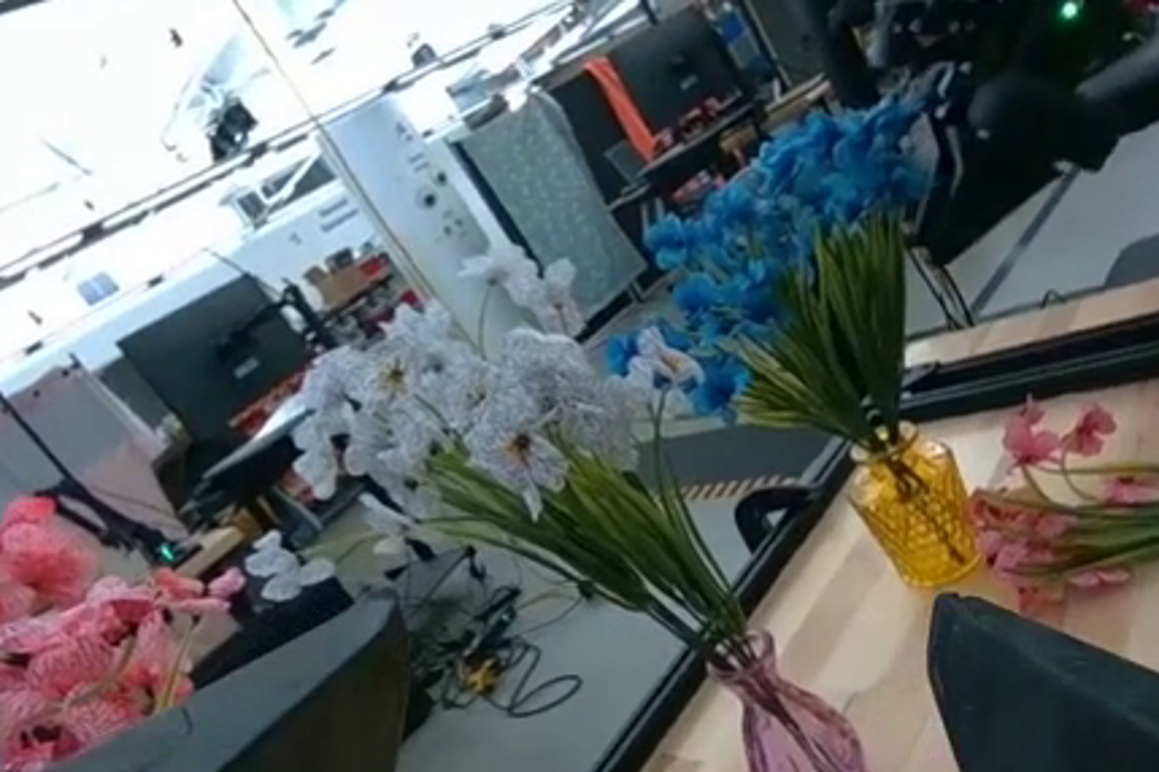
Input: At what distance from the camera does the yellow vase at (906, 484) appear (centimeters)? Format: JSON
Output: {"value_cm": 56}
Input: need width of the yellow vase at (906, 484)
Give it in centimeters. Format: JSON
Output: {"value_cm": 6}
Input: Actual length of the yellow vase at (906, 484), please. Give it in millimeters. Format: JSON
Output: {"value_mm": 104}
